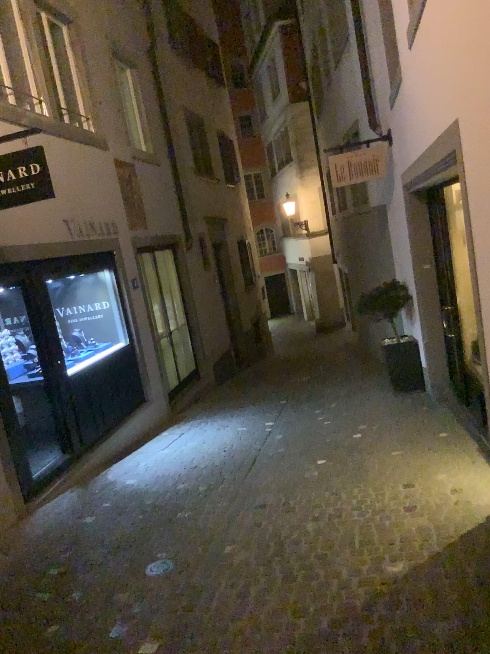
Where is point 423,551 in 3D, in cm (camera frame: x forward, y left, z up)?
(294, -97, -125)

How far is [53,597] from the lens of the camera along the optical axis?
309 centimetres

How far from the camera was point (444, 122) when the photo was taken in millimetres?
2885

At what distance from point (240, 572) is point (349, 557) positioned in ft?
2.07

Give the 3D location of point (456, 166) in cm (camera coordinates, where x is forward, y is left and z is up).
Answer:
(300, -117, 85)

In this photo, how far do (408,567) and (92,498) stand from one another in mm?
2872

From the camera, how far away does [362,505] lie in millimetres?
3717

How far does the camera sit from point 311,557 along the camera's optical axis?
313cm

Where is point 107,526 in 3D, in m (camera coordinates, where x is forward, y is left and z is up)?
(4.03, 1.01, -1.53)

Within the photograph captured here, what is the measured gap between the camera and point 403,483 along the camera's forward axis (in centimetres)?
396

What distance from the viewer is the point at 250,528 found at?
369cm

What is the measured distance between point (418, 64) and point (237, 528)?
3.31 m

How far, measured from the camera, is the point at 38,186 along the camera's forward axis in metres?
4.12

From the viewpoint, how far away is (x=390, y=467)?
430 cm

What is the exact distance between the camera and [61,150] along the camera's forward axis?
172 inches
